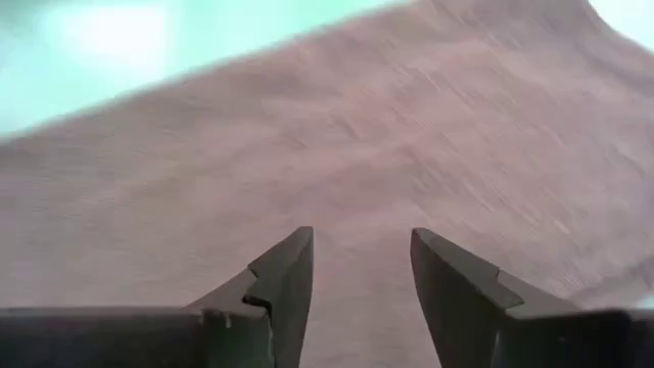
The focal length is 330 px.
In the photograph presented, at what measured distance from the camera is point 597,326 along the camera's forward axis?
4.1cm

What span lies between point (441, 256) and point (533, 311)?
0.087 ft

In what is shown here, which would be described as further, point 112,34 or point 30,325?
point 112,34

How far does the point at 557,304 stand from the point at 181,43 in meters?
0.315

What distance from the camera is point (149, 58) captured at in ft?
0.903

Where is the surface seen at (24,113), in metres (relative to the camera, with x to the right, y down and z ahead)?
(-0.233, -0.055, 0.251)

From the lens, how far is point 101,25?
312 mm

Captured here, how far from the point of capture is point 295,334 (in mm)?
82

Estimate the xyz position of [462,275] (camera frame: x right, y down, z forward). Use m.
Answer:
(0.029, 0.020, 0.072)

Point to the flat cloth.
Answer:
(357, 133)

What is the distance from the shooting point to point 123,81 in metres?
0.262

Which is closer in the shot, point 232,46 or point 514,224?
point 514,224

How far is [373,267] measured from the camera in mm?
162

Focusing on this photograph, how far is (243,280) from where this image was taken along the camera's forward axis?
0.069m

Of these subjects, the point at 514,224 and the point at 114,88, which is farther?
the point at 114,88

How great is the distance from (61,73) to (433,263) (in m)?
0.336

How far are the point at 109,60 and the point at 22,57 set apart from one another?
87mm

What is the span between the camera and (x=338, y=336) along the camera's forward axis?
145 mm
